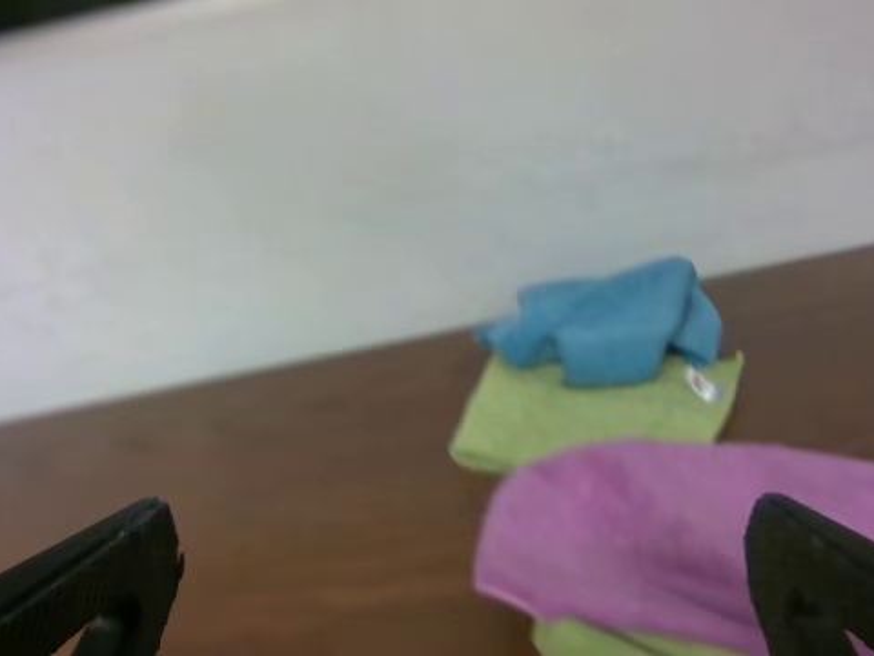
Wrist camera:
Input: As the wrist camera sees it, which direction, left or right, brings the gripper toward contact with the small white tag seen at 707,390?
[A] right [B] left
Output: A
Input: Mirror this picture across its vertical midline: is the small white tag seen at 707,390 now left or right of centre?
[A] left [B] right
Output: A
